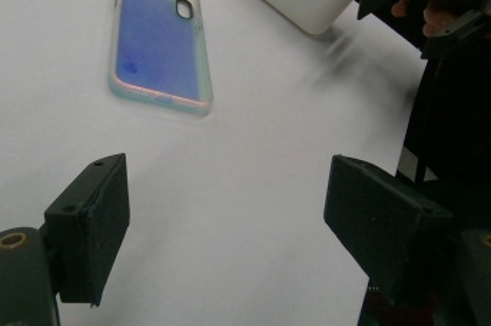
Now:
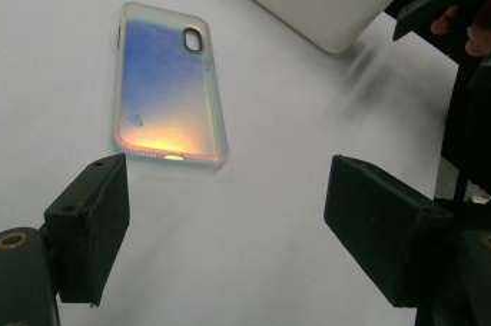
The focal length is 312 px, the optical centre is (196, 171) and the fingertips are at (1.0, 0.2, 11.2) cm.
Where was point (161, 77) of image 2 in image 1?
[154, 36]
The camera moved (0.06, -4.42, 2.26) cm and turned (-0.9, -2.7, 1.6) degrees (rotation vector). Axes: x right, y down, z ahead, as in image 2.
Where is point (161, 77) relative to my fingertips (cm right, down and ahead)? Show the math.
Same point in image 1: (154, 36)
Lens distortion: small
With the camera's turn undone = (154, 36) rotated by (0.9, 2.7, -1.6) degrees = (165, 32)
Shift in y = 32 − 77 = -45 px
Pixels from centre = 32 − 171 = -139 px
Depth = (focal length × move down − pixels from centre × move ahead) / shift = (312 × (-4.42) − (-139) × 2.26) / (-45) = (-1379.04 − (-314.14)) / (-45) = -1064.9 / (-45) = 23.7 cm
Right of the camera = (x − centre x) × depth / focal length = (161 − 196) × 23.7 / 312 = -2.7 cm
Down from the camera = (y − centre y) × depth / focal length = (77 − 171) × 23.7 / 312 = -7.1 cm
From the fingertips = (right, down, depth) − fingertips = (-2.7, -7.1, 23.7) − (1.0, 0.2, 11.2) = (-3.7, -7.3, 12.5) cm
Would the fingertips close on that exact spot? no
